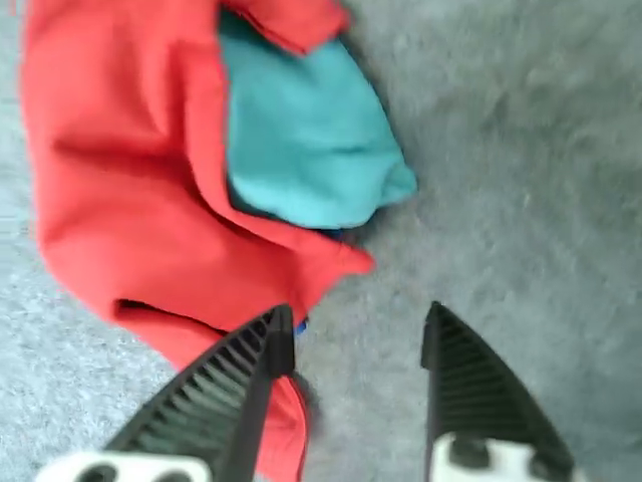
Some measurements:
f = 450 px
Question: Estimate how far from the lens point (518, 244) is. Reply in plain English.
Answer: The camera is 22.9 centimeters from point (518, 244).

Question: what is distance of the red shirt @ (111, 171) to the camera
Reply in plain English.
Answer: 17.5 centimeters, roughly.

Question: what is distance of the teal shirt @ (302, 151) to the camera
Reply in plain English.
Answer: It's about 20.8 centimeters away.

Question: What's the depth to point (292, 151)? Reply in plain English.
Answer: About 20.4 centimeters from the camera.

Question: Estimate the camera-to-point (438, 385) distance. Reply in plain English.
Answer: 9.6 centimeters.

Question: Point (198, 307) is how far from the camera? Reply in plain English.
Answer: Roughly 18.5 centimeters from the viewpoint.

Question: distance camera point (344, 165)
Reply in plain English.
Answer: It's about 20.9 centimeters away.

